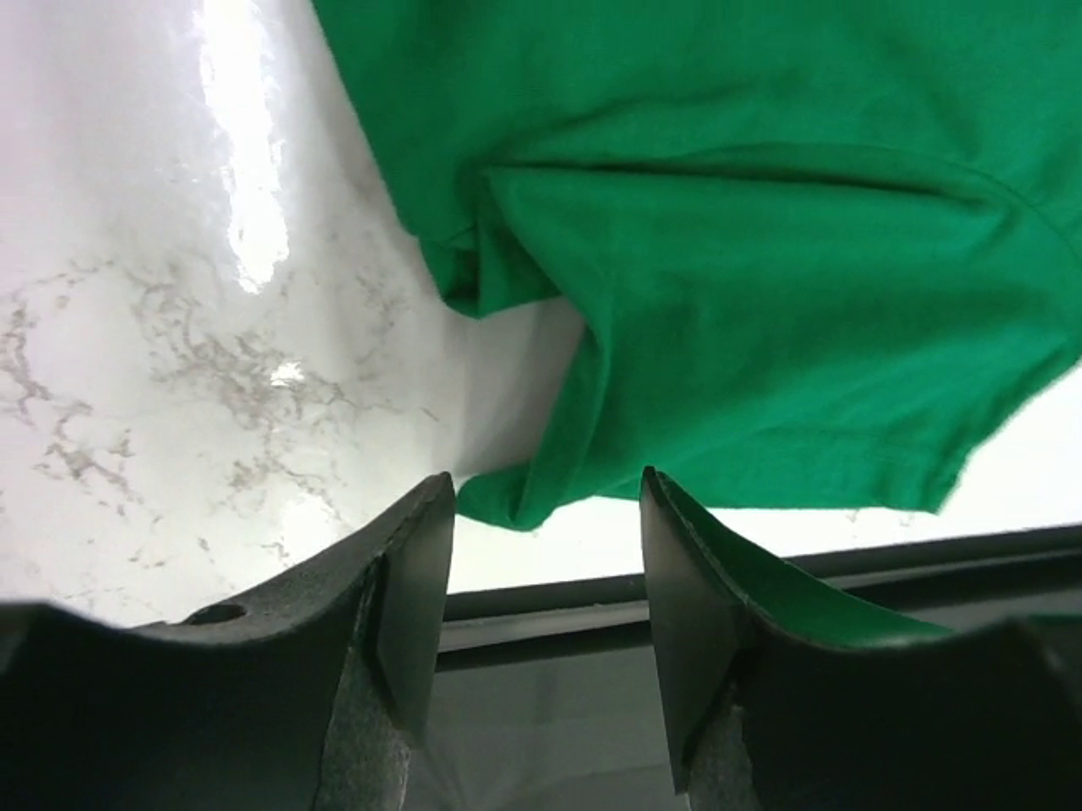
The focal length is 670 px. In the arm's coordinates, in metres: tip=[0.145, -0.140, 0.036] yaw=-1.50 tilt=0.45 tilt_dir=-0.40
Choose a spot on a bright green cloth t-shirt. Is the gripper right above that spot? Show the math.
Bright green cloth t-shirt: at (802, 210)
Going straight down, the gripper lands at: (518, 422)
Error right in the picture ≈ 0.068 m
Error up in the picture ≈ 0.054 m
Picture right, in the arm's axes = (cos(yaw), sin(yaw)) = (cos(-1.50), sin(-1.50)) = (0.071, -0.997)
Picture up, in the arm's axes = (-sin(yaw), cos(yaw)) = (0.997, 0.071)
Move = error right * picture right + error up * picture up = 0.068 * (0.071, -0.997) + 0.054 * (0.997, 0.071) = (0.059, -0.064) m
Goal = tip + move = (0.145, -0.140) + (0.059, -0.064) = (0.204, -0.204) m
Length of the move = sqrt(0.059^2 + (-0.064)^2) = 0.087 m
Lined up (within 0.02 m)? 0.087 >= 0.02, so no
